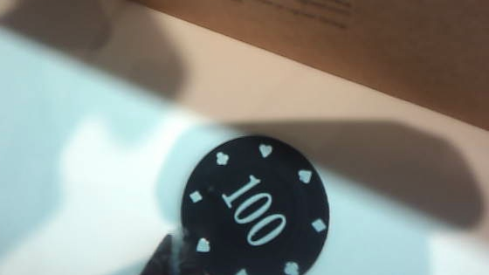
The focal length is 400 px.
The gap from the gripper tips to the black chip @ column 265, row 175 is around 2.6 cm.
